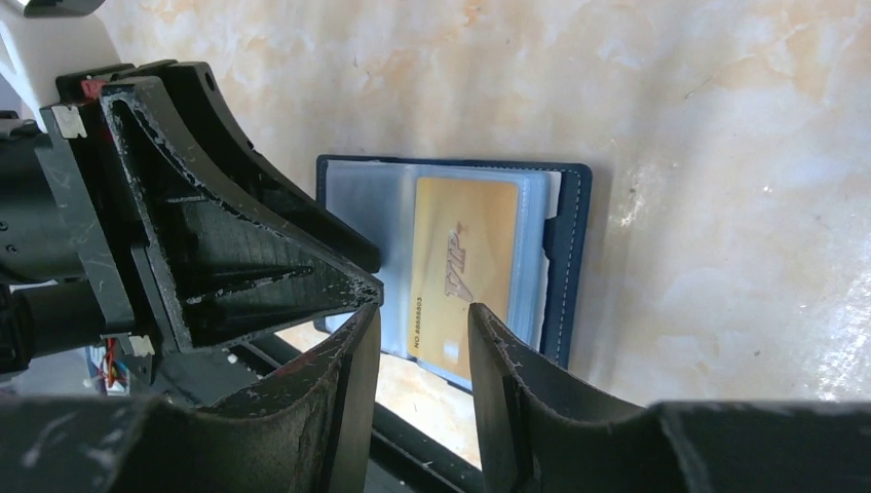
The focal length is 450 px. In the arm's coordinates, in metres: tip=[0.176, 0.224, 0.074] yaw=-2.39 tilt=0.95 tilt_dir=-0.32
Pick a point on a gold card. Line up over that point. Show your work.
Gold card: pixel (463, 207)
Spot straight below the gripper: (481, 293)
Offset right in the image ≈ -0.008 m
Offset up in the image ≈ 0.035 m
Image right, in the arm's axes = (cos(yaw), sin(yaw)) = (cos(-2.39), sin(-2.39)) = (-0.731, -0.683)
Image up, in the arm's axes = (-sin(yaw), cos(yaw)) = (0.683, -0.731)
Move = offset right · image right + offset up · image up = -0.008 · (-0.731, -0.683) + 0.035 · (0.683, -0.731) = (0.030, -0.020) m
Goal = tip + move = (0.176, 0.224) + (0.030, -0.020) = (0.206, 0.204) m
Distance to move = √(0.030² + (-0.020)²) = 0.036 m
Lined up before the move (within 0.02 m)? 0.036 ≥ 0.02, so no
